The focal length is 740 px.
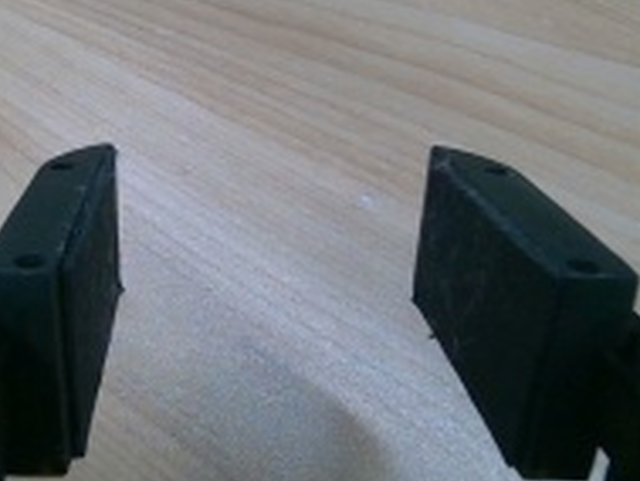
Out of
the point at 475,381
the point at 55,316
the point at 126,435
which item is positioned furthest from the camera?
the point at 126,435

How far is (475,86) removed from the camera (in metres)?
0.175

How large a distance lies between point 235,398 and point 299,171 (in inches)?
2.01

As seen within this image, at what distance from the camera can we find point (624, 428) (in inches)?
2.99

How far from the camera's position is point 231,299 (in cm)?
13.7

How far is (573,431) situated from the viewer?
83mm

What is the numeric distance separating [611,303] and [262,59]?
115 millimetres

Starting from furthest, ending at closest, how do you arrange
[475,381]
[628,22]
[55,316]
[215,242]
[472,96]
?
[628,22]
[472,96]
[215,242]
[475,381]
[55,316]

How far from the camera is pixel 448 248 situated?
99 mm

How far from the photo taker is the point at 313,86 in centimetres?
16.9

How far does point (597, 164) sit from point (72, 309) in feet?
0.416

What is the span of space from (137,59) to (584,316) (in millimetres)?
124

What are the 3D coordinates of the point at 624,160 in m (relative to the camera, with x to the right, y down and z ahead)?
(0.064, -0.017, 0.167)

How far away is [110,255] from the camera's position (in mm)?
95

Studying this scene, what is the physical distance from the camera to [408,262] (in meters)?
0.146

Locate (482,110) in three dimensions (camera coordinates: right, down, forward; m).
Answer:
(0.036, -0.030, 0.171)

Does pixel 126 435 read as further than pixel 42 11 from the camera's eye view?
No

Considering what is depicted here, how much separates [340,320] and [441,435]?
25 mm

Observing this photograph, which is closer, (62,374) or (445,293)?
(62,374)

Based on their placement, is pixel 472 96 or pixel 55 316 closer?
pixel 55 316

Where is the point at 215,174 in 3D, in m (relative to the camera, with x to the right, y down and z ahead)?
(-0.022, -0.014, 0.152)

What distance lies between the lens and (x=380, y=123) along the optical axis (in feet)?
0.542

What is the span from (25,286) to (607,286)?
0.056m
